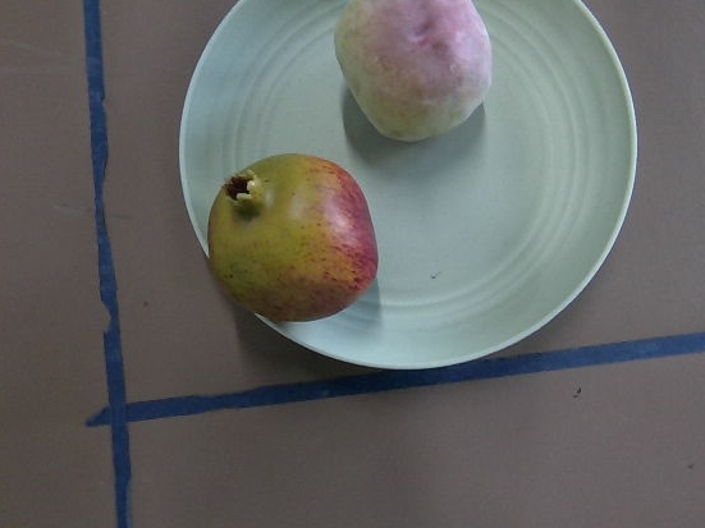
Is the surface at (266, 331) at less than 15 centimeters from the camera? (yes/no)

no

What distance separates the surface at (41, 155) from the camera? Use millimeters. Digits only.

343

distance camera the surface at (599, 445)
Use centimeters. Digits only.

30.3

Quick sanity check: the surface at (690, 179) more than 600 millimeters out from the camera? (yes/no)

no

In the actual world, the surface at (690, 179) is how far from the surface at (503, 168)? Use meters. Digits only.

0.099

